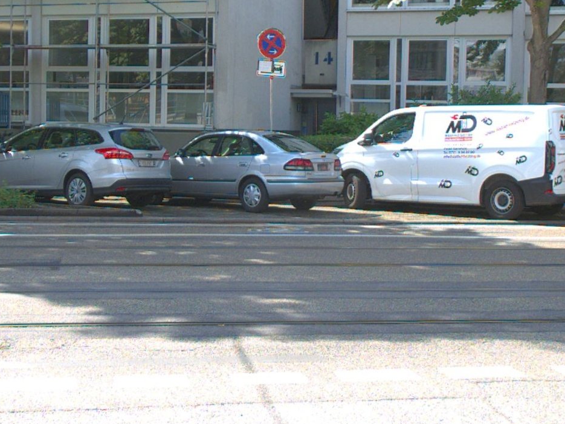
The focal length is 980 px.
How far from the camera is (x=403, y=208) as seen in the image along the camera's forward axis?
1918 cm

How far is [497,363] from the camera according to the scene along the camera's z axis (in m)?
6.59

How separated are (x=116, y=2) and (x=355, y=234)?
14.6 metres

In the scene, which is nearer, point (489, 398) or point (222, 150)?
point (489, 398)

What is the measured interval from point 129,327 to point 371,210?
11.6 meters

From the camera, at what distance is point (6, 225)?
14.5m

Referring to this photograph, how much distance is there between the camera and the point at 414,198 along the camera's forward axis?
721 inches

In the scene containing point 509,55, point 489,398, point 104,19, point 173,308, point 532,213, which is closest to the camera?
point 489,398

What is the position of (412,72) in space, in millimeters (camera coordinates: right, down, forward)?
(4830, -4934, 36436)

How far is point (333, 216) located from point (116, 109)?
11167mm

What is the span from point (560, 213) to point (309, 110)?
15355mm

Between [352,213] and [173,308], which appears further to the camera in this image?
[352,213]

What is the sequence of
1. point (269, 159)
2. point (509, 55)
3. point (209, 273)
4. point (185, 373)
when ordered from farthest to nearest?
point (509, 55) → point (269, 159) → point (209, 273) → point (185, 373)

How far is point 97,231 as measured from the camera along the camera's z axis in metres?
13.8

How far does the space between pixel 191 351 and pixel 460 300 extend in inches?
120

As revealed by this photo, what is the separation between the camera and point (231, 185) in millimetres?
17936

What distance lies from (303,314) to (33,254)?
14.1 ft

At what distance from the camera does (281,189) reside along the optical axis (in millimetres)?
17291

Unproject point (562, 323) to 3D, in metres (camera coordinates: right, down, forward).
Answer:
(2.21, 0.84, 7.88)

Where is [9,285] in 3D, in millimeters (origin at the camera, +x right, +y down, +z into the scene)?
(-2484, 643, 8809)

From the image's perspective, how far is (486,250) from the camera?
40.8 feet

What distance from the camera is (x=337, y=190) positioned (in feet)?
58.9

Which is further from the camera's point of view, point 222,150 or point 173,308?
point 222,150
